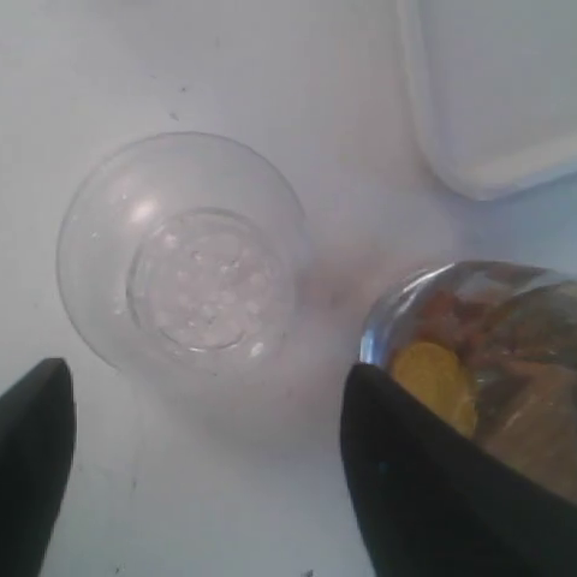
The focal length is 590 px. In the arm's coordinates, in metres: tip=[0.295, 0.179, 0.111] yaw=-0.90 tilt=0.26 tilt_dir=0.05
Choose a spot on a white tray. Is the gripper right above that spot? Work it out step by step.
White tray: at (512, 96)
Spot straight below the gripper: (160, 313)
Error right in the picture ≈ 0.132 m
Error up in the picture ≈ 0.083 m
Picture right, in the arm's axes = (cos(yaw), sin(yaw)) = (cos(-0.90), sin(-0.90)) = (0.622, -0.783)
Picture up, in the arm's axes = (-sin(yaw), cos(yaw)) = (0.783, 0.622)
Move = error right * picture right + error up * picture up = 0.132 * (0.622, -0.783) + 0.083 * (0.783, 0.622) = (0.147, -0.052) m
Target = tip + move = (0.295, 0.179) + (0.147, -0.052) = (0.442, 0.127) m
Length of the move = sqrt(0.147^2 + (-0.052)^2) = 0.156 m
Lined up (within 0.02 m)? 0.156 >= 0.02, so no
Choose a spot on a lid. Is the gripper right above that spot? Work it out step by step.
Lid: at (186, 259)
Spot straight below the gripper: (160, 313)
Error right in the picture ≈ 0.009 m
Error up in the picture ≈ 0.020 m
Picture right, in the arm's axes = (cos(yaw), sin(yaw)) = (cos(-0.90), sin(-0.90)) = (0.622, -0.783)
Picture up, in the arm's axes = (-sin(yaw), cos(yaw)) = (0.783, 0.622)
Move = error right * picture right + error up * picture up = 0.009 * (0.622, -0.783) + 0.020 * (0.783, 0.622) = (0.021, 0.005) m
Target = tip + move = (0.295, 0.179) + (0.021, 0.005) = (0.316, 0.184) m
Length of the move = sqrt(0.021^2 + 0.005^2) = 0.022 m
Lined up (within 0.02 m)? 0.022 >= 0.02, so no
